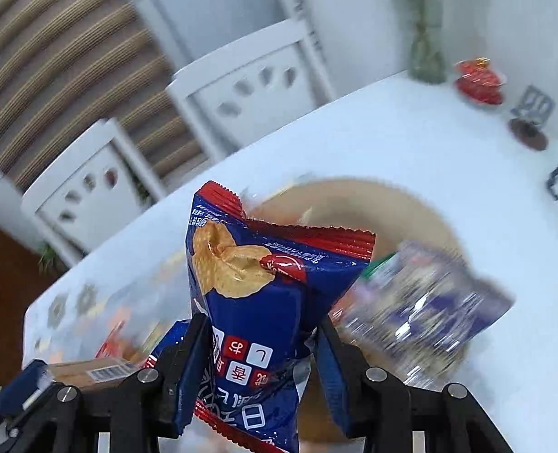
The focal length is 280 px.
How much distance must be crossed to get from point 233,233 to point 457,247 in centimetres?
22.9

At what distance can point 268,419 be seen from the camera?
0.287 ft

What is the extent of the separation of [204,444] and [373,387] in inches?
11.58

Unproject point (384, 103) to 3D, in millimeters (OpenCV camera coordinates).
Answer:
(223, -257, 516)

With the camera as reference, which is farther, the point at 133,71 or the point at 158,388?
the point at 133,71

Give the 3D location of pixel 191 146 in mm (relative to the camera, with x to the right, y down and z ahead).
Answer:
(-561, -532, 1717)

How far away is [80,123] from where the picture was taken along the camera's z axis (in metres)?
1.22

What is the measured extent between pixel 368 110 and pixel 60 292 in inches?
30.70

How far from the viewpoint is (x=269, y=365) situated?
0.09 meters

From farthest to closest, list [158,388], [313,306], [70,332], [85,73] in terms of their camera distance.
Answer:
[85,73] → [70,332] → [313,306] → [158,388]

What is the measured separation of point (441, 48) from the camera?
1.515ft

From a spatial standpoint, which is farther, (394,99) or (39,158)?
(39,158)

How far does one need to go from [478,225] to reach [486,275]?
0.07 m

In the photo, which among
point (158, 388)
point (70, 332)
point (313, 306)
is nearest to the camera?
point (158, 388)

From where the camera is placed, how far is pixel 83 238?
647 millimetres

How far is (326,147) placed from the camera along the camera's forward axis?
1.578 ft

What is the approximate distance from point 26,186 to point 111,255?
1439 millimetres

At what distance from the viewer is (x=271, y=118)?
65.8cm

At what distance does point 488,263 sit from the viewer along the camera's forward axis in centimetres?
27.8

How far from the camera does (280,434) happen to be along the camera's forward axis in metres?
0.09

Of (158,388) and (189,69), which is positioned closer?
(158,388)

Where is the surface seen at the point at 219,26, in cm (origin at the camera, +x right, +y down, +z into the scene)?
(-19.1, -71.6, 79.7)

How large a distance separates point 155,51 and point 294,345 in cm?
162.8
